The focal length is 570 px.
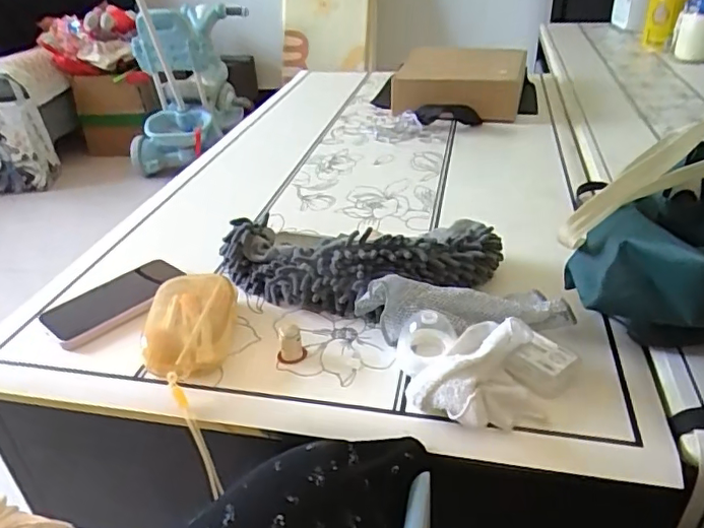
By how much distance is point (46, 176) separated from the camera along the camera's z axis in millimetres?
2074

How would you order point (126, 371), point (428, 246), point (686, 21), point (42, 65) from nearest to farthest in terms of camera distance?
point (126, 371) → point (428, 246) → point (686, 21) → point (42, 65)

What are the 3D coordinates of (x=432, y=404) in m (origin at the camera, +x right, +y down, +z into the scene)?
(0.068, 0.119, 0.480)

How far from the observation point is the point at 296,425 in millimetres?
510

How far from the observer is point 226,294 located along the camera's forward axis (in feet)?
2.114

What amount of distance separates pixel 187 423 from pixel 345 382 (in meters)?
0.154

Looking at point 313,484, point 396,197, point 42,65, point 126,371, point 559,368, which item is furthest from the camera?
point 42,65

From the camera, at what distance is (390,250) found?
24.57 inches

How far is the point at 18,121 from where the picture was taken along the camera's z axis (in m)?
2.078

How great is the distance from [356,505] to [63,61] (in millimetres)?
2336

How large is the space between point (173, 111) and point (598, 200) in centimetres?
185.1

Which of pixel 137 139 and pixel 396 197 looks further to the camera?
pixel 137 139

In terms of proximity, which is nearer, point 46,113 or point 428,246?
point 428,246

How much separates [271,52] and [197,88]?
716mm

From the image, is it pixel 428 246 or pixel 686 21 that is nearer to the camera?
pixel 428 246

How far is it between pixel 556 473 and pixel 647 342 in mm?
190

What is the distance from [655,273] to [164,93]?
1943mm

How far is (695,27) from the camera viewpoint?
1.503 metres

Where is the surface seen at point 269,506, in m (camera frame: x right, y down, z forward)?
(-0.060, 0.178, 0.416)

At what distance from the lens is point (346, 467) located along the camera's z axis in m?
0.443

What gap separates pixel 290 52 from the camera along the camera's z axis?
8.398 ft

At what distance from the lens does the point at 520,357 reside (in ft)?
1.737

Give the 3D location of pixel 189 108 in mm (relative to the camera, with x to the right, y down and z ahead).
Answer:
(-591, -567, 2068)
